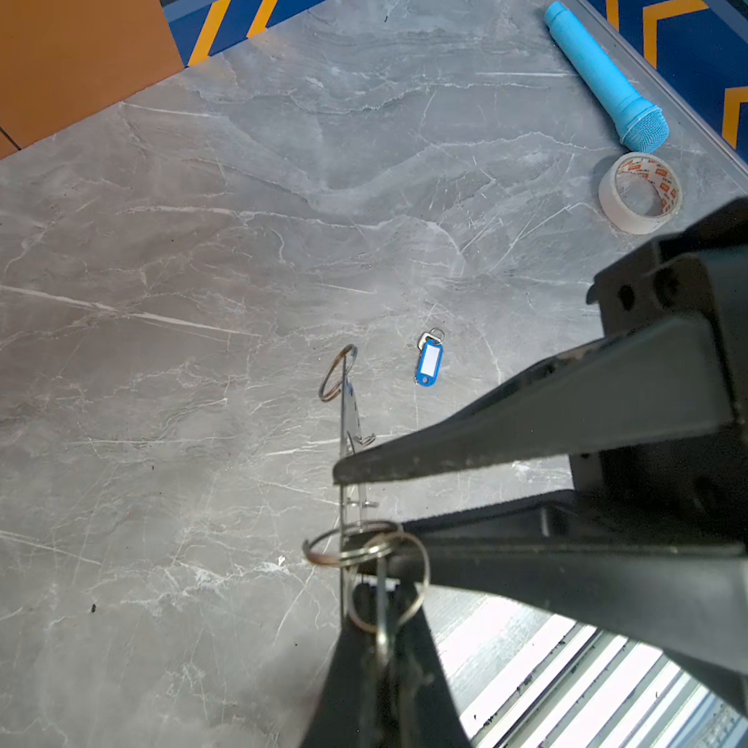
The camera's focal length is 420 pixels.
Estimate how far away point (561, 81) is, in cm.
56.5
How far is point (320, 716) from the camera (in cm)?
6.1
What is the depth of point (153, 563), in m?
0.376
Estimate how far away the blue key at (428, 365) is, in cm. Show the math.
Physical size ≈ 5.6 cm
Edge pixels: (427, 387), (431, 332)
Size in pixels = √((431 − 427)² + (387 − 332)²) = 55 px
Distance = focal length × physical size / size in pixels = 420 × 5.6 / 55 = 42.8 cm
